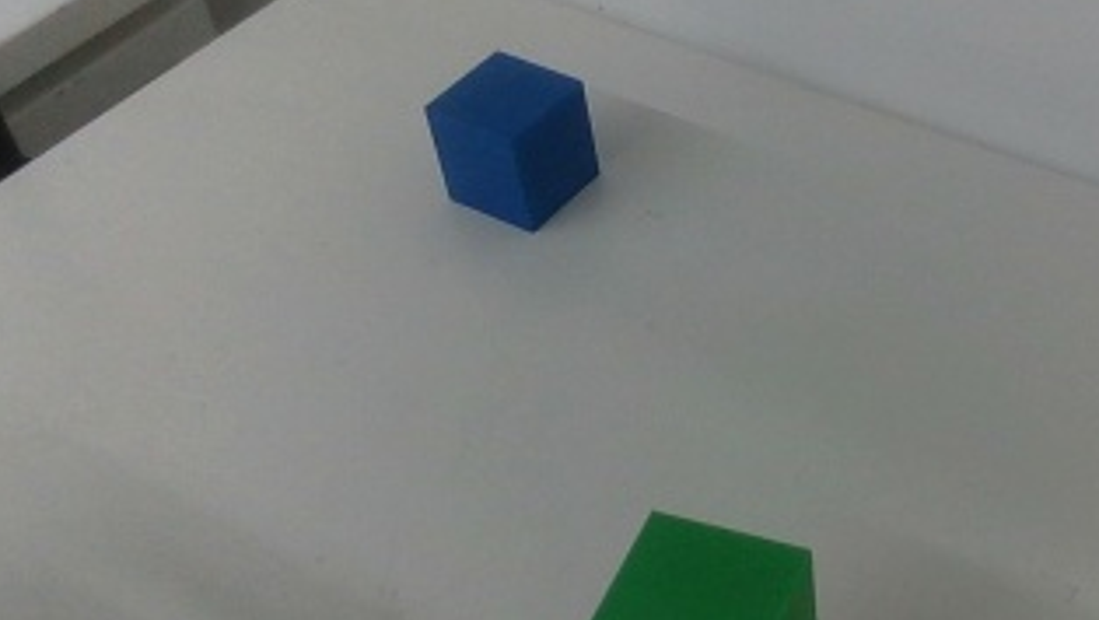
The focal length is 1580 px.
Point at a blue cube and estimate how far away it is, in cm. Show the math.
Location: (509, 117)
Opposite edges: (451, 196), (578, 81)
Size in the image = √((578 − 451)² + (196 − 81)²) = 171 px
True size ≈ 7.9 cm
Distance from the camera = focal length × true size ÷ size in the image = 1580 × 7.9 ÷ 171 = 73.0 cm
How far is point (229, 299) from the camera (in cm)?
69.8
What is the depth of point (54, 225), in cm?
74.6
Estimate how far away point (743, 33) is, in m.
0.779
